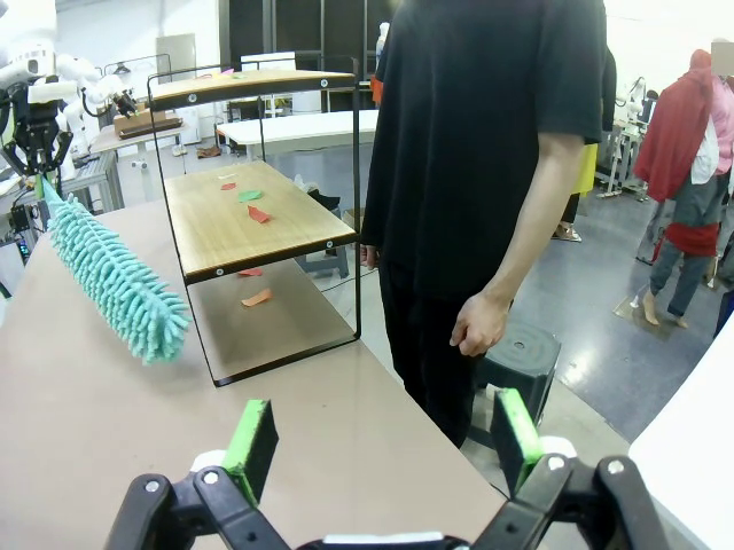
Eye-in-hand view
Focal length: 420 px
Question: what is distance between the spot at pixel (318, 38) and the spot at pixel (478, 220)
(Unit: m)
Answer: 8.02 m

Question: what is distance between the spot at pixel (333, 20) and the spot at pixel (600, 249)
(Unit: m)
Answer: 6.95 m

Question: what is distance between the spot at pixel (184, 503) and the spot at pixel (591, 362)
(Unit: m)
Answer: 1.94 m

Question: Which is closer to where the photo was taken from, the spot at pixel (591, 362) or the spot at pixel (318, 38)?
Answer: the spot at pixel (591, 362)

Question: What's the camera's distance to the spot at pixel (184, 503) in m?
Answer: 0.09 m

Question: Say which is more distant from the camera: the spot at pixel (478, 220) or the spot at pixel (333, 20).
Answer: the spot at pixel (333, 20)

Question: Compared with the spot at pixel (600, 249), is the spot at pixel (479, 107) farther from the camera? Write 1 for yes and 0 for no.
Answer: 0

